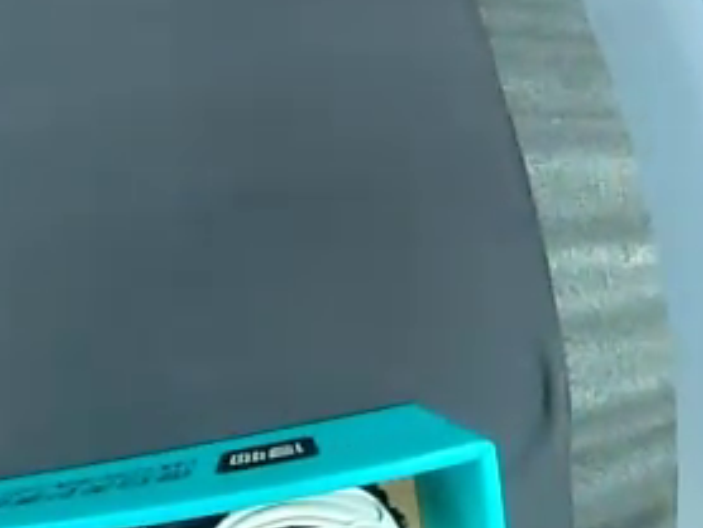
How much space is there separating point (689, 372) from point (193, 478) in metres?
0.810

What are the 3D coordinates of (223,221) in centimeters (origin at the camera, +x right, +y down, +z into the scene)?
(-8.8, -3.2, 36.7)

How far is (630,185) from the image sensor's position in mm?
433

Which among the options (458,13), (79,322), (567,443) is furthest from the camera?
(458,13)

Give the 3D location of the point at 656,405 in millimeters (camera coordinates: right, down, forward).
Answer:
(274, 112, 410)

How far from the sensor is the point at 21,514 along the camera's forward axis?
8.62 inches

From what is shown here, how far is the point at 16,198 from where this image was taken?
1.131 ft

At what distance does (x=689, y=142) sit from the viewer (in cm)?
68.6

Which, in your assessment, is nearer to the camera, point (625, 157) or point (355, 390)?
point (355, 390)

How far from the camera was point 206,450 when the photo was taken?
0.316 metres

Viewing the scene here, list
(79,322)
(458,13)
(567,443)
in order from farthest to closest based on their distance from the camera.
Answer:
(458,13) > (567,443) > (79,322)

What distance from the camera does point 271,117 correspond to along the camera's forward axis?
1.257 feet

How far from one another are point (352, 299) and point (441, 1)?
27.4 centimetres

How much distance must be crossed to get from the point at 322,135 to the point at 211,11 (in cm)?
14.4

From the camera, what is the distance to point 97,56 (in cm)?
37.0

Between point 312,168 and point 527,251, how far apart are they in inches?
6.82

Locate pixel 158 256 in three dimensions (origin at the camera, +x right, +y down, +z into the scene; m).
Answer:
(-0.133, -0.009, 0.356)

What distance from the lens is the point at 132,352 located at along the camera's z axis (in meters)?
0.344

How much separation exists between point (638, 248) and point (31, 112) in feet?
1.678

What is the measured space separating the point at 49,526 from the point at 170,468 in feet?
0.305

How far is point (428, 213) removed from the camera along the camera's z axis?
15.40 inches

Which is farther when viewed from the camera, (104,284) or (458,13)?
(458,13)

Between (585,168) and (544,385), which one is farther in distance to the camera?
(585,168)
